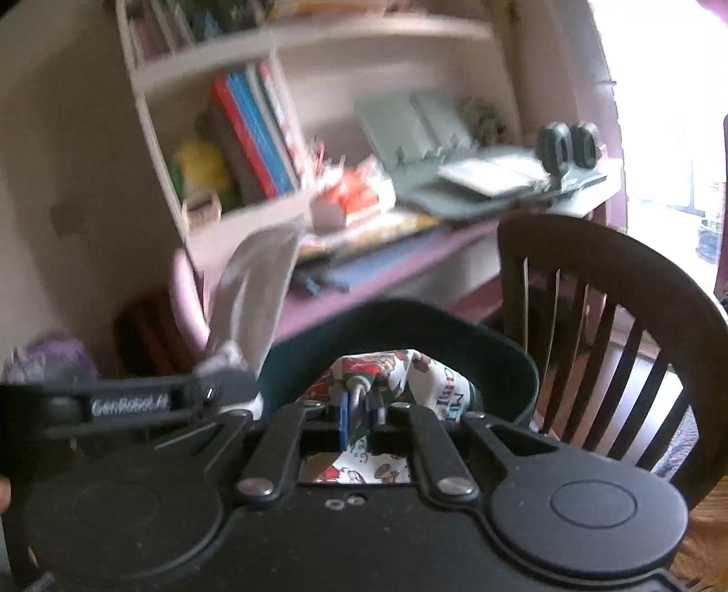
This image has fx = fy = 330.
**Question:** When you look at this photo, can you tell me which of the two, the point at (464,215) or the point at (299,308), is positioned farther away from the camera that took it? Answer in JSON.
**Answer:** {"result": "point at (464,215)"}

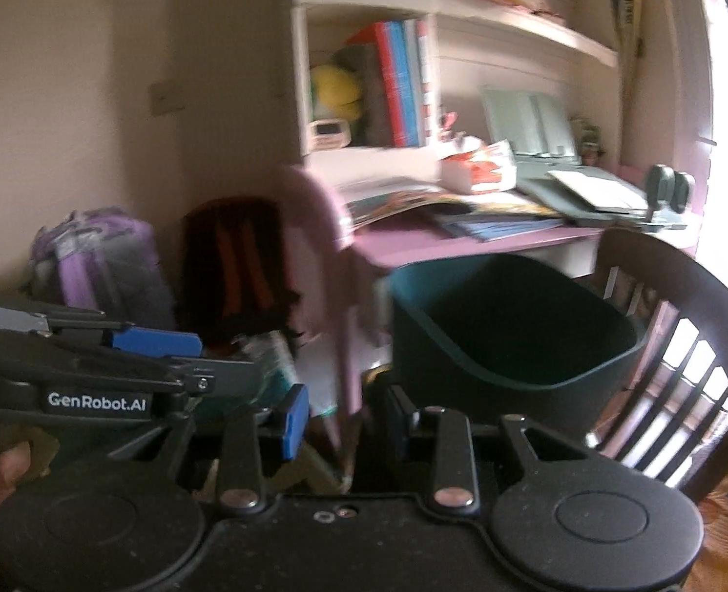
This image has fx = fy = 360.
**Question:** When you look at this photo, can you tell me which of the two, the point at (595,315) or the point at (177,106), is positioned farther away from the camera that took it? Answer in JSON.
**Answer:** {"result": "point at (177,106)"}

